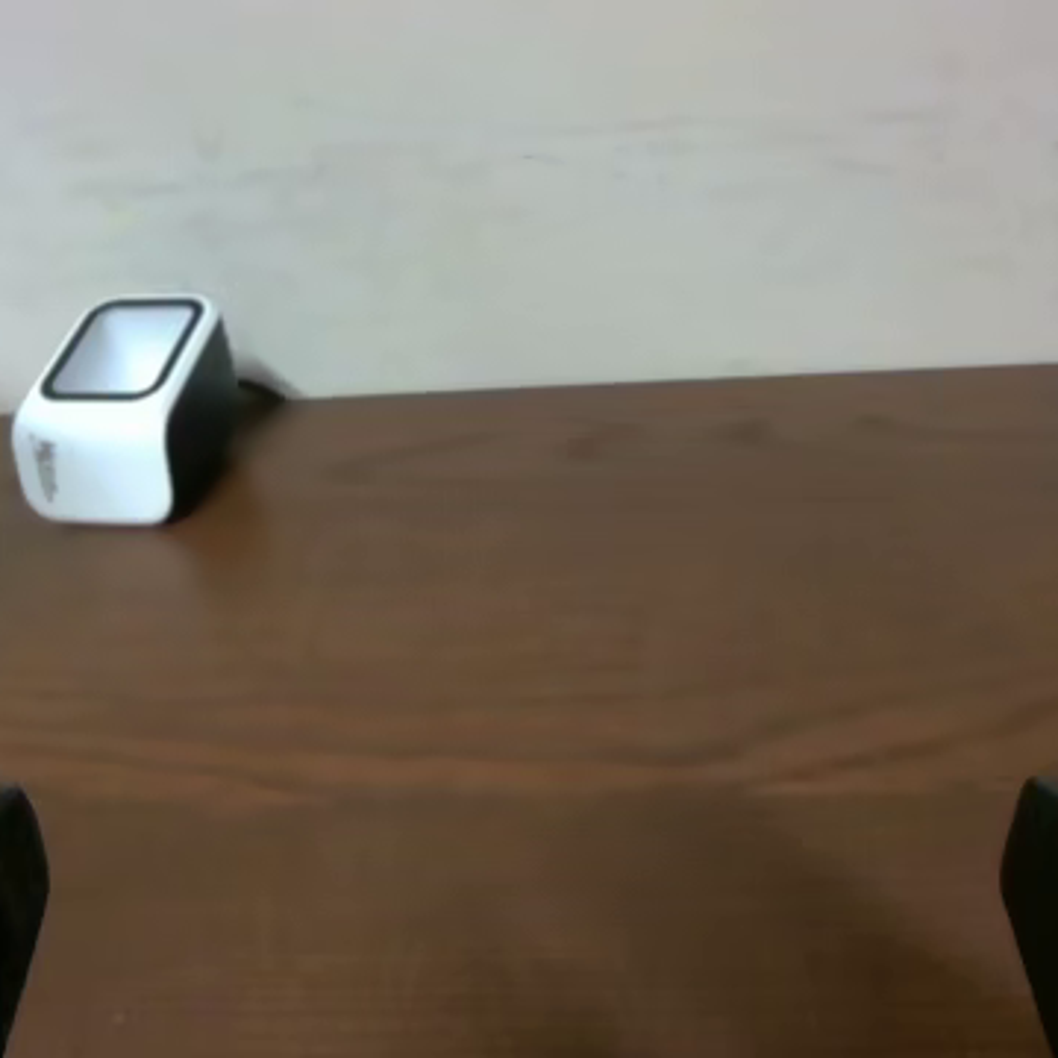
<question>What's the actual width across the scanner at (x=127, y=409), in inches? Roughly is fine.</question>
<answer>around 5 in</answer>
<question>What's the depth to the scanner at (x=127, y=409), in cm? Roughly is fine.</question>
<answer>around 46 cm</answer>
